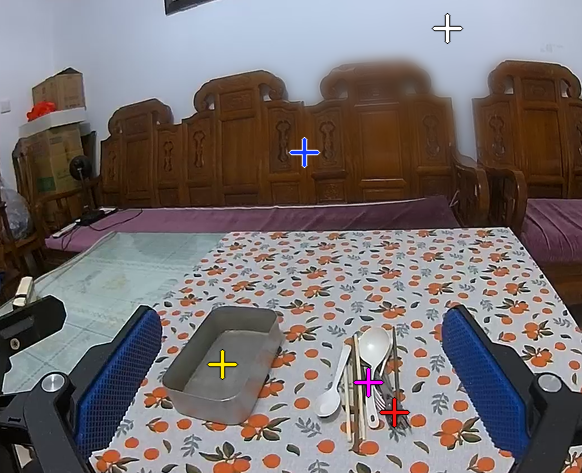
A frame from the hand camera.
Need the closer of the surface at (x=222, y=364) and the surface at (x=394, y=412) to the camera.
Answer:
surface at (x=394, y=412)
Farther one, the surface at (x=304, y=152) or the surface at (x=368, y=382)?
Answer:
surface at (x=304, y=152)
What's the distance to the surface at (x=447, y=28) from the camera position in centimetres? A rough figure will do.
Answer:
126
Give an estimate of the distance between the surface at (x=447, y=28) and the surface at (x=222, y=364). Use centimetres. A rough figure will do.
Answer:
161
